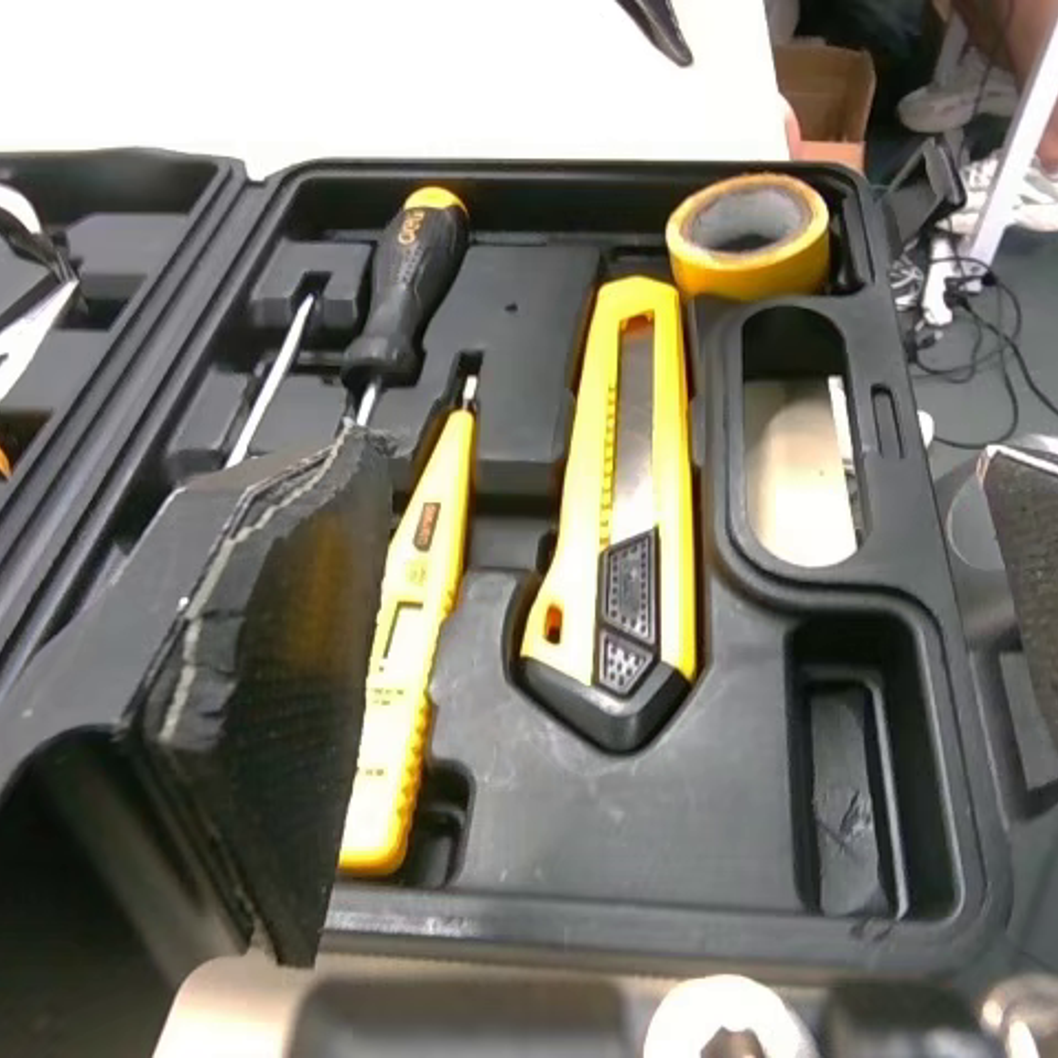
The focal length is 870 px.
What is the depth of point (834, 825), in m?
0.17
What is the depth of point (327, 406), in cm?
21.6
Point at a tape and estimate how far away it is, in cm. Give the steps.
Position in the image: (754, 265)
Endpoints: (666, 236), (829, 236)
Span in the image = 829 − 666 = 163 px
True span ≈ 4.5 cm
Distance from the camera = focal length × true span / span in the image = 870 × 4.5 / 163 = 24.0 cm
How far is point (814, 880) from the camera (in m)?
0.15
